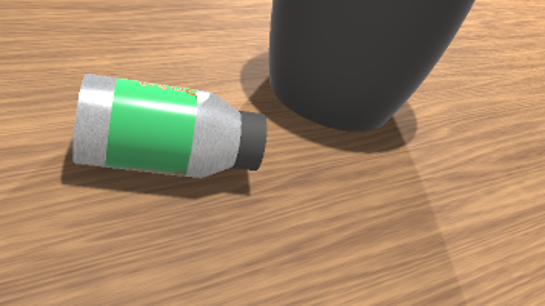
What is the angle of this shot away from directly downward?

Approx. 54°

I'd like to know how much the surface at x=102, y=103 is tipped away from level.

Approx. 32°

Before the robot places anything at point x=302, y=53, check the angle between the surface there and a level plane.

Approx. 81°

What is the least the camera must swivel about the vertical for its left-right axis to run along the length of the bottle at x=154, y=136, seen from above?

Approx. 7°

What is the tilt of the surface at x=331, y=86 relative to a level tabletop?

Approx. 78°

